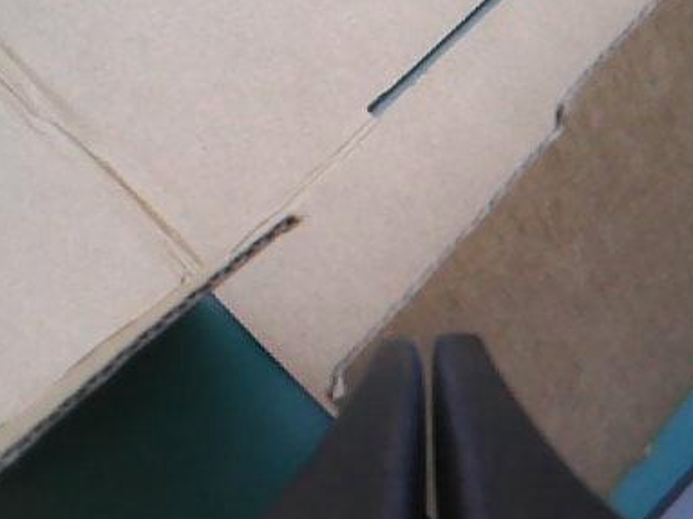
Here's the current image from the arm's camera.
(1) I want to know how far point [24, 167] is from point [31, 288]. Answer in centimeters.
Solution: Close to 3.0 centimeters.
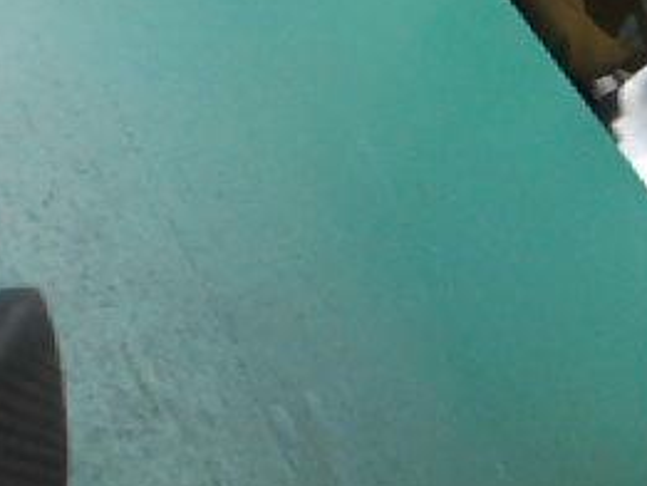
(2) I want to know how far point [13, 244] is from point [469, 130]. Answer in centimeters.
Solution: Close to 36.1 centimeters.
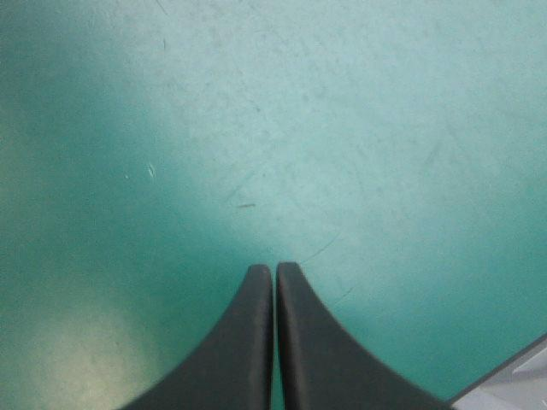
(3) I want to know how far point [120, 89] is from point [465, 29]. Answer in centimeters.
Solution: Close to 18.3 centimeters.
